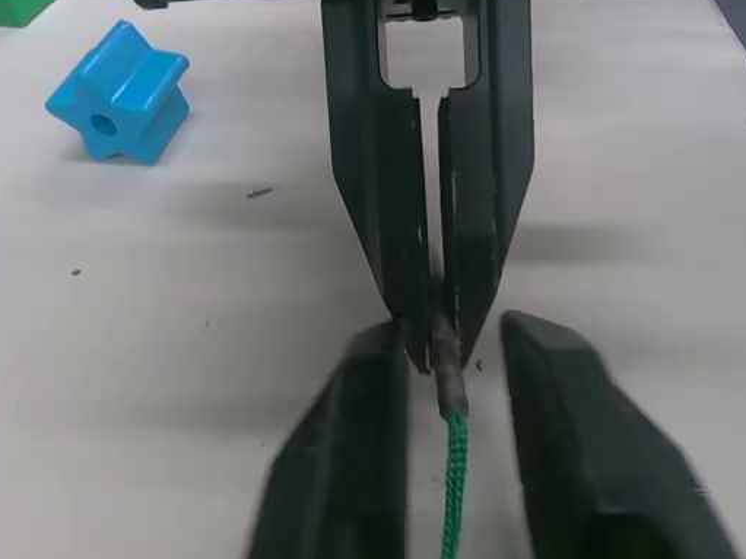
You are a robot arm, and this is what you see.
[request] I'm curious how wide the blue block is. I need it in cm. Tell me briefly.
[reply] Roughly 3.2 centimeters.
